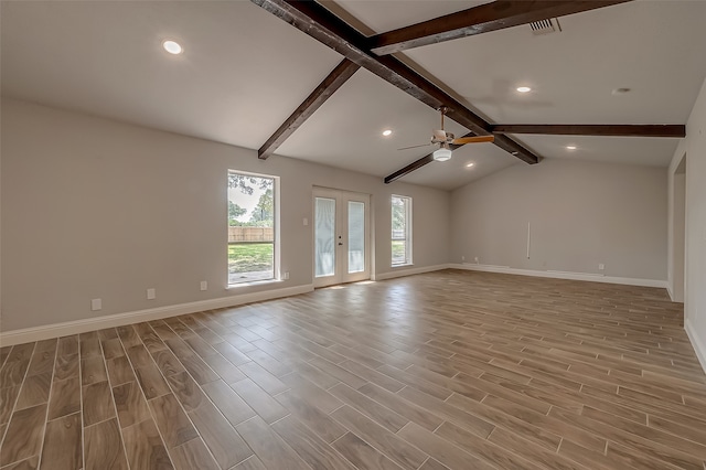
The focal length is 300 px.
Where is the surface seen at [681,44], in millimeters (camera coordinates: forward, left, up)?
(2344, -2560, 1484)

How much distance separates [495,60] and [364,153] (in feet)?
10.2

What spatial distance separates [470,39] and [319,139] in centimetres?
277

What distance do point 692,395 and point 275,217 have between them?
5355 millimetres

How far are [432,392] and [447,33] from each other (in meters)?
2.85

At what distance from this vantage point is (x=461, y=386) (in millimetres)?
2297

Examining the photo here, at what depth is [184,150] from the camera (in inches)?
172

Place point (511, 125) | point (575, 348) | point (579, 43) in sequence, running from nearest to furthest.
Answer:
point (579, 43) < point (575, 348) < point (511, 125)

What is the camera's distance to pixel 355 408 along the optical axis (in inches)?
79.3

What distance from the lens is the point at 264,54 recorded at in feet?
9.84

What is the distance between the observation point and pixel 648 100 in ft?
11.0

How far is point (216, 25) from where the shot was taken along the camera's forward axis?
261 cm

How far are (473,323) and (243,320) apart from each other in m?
3.01

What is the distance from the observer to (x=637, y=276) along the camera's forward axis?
6621 millimetres

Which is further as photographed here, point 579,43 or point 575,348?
point 575,348

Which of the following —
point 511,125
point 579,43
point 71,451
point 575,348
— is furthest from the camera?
point 511,125

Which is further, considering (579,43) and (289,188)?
(289,188)

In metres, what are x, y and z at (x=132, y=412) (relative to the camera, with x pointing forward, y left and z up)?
(1.96, 1.44, -1.16)

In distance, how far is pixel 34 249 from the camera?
3.30 metres

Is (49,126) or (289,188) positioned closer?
(49,126)

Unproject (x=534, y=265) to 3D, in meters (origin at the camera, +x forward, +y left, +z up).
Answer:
(7.95, -4.80, -0.80)

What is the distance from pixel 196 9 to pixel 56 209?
9.16 ft

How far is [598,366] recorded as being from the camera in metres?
2.65
